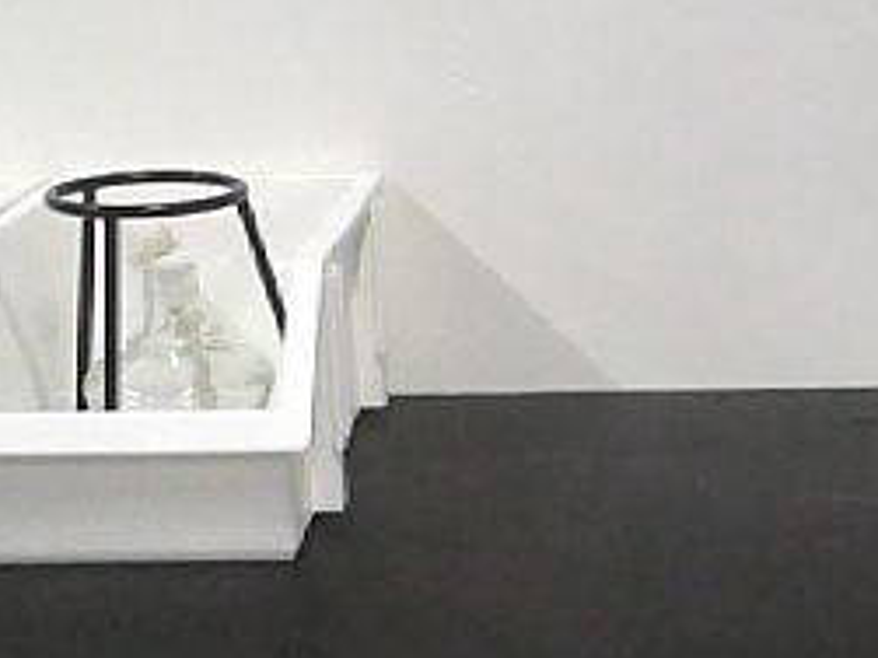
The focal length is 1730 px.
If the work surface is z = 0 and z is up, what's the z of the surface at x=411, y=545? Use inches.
0.0 inches
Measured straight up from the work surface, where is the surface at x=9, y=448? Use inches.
2.2 inches
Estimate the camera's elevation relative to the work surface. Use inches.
10.5 inches
